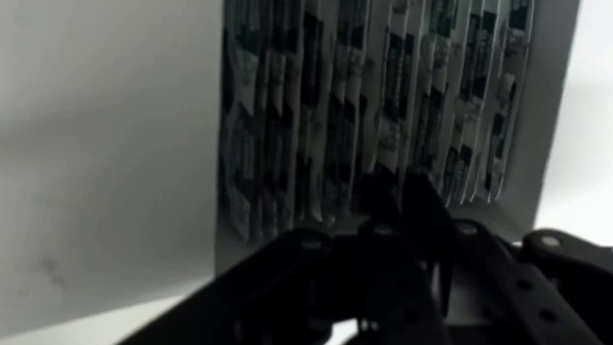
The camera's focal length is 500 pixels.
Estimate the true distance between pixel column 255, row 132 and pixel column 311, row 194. Roughly 30 mm.
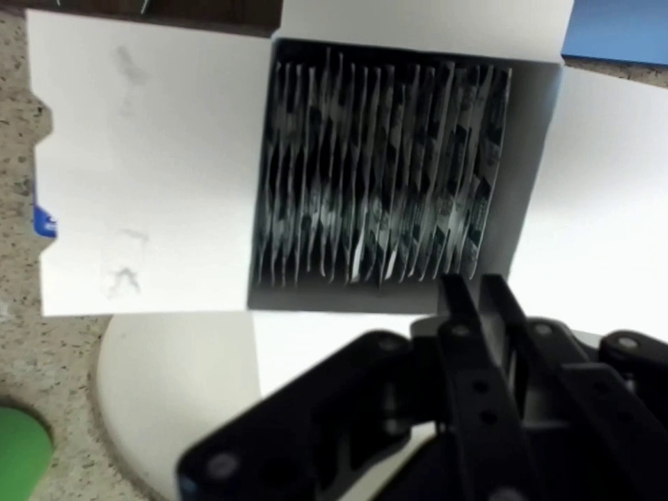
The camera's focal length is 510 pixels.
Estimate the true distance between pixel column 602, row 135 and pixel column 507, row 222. Roughly 50 mm.
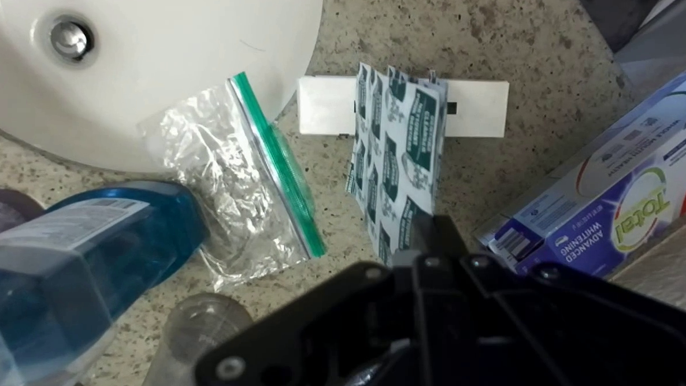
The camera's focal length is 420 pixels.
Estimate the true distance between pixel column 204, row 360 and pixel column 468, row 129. Roughly 270 mm.
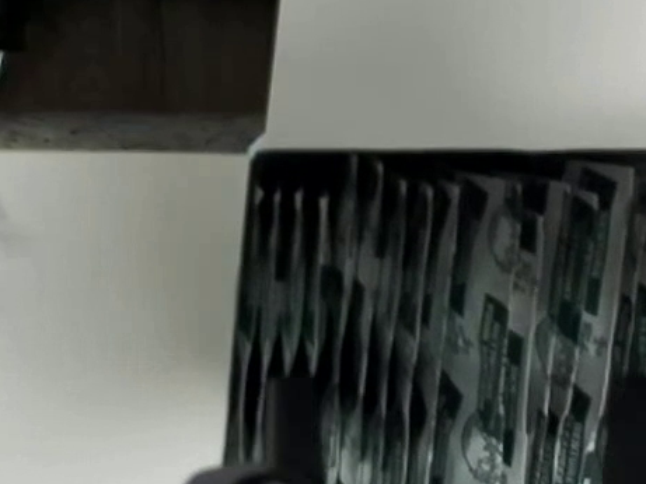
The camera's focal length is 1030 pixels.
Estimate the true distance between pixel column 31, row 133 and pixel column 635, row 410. Roughly 228 mm.
